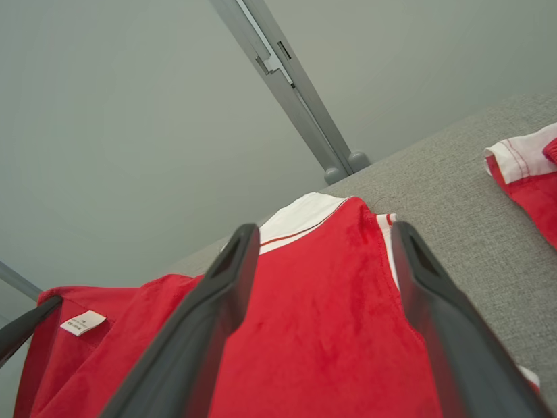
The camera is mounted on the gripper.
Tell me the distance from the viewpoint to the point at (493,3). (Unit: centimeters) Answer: It's about 44.9 centimeters away.
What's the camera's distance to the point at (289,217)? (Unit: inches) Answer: Looks like 13.2 inches.
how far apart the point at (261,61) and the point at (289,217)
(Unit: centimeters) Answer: Straight line: 33.8 centimeters.
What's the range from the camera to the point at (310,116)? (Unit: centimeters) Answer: The point at (310,116) sits about 59.5 centimeters away.
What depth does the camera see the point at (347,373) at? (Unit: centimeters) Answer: 17.8 centimeters, roughly.
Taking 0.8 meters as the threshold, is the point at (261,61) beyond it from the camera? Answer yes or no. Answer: No.
